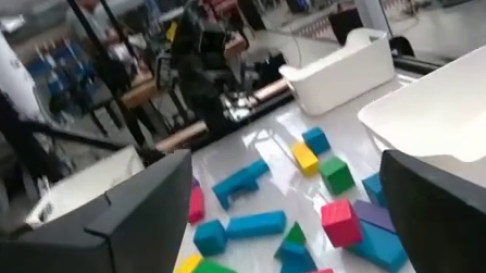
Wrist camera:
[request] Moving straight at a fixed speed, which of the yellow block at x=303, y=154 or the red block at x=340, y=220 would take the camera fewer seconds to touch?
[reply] The red block
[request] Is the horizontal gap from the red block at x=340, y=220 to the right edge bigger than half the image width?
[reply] No
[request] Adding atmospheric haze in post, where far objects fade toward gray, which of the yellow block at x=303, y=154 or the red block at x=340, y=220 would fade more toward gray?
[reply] The yellow block
